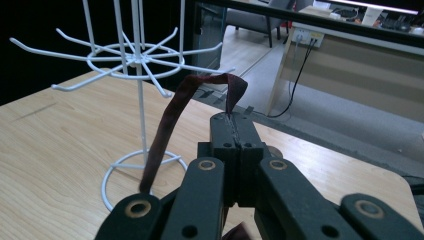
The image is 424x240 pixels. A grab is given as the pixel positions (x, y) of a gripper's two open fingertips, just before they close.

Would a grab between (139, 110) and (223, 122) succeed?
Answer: Yes

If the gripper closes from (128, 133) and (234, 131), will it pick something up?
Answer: No

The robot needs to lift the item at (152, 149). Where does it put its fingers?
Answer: [[139, 128], [207, 99]]

